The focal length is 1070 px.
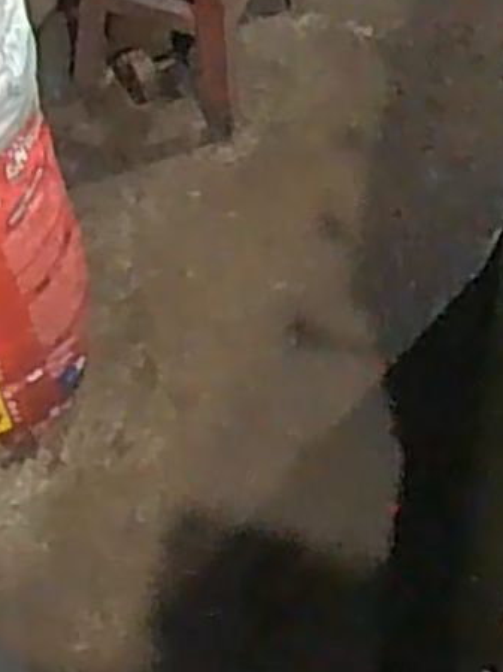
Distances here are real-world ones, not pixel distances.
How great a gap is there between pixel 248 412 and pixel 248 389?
47 mm

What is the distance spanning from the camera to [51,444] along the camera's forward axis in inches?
68.25

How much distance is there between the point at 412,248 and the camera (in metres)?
1.976

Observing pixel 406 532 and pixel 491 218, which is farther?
pixel 491 218

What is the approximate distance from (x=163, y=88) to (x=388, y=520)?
989 mm

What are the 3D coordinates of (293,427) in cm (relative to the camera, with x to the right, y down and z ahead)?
(6.7, 15.0, 177.0)

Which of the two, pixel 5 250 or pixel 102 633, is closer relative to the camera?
pixel 5 250

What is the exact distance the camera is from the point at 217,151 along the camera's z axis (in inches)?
80.68

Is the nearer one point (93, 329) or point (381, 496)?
point (381, 496)

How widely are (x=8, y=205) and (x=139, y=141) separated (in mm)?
739

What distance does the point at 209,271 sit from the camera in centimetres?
194.3

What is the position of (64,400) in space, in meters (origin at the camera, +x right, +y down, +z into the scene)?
(-0.311, 0.108, 1.767)

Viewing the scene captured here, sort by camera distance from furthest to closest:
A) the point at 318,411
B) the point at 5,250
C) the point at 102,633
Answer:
the point at 318,411 > the point at 102,633 > the point at 5,250

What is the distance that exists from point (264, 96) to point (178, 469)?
0.823 meters

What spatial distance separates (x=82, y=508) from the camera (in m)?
1.695

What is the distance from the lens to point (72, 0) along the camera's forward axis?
2082mm

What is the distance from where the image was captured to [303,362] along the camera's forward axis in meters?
1.847

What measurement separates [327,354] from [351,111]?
57.5cm

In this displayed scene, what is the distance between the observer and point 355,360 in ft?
6.060

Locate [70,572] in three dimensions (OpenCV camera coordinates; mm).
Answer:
(-281, 367, 1655)

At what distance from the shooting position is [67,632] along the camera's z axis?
161.1 cm

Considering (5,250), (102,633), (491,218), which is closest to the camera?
(5,250)

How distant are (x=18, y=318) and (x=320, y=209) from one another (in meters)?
0.731
